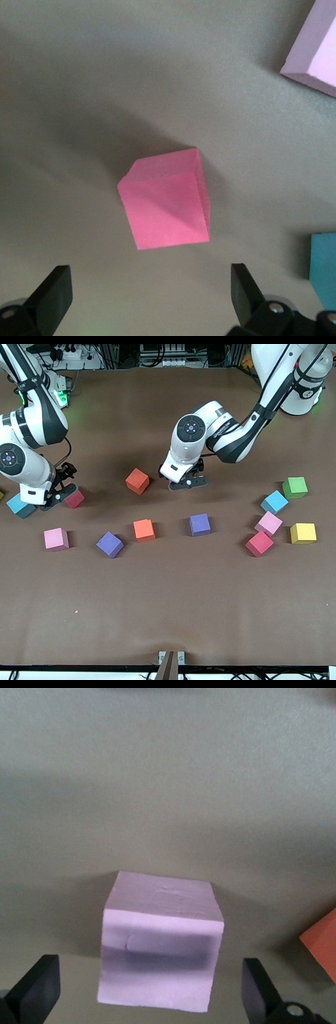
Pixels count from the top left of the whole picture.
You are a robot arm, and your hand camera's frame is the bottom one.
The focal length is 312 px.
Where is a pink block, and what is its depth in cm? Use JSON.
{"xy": [161, 941], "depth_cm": 15.9}
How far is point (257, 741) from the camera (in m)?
0.189
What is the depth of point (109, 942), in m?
0.158
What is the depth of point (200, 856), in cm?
20.9
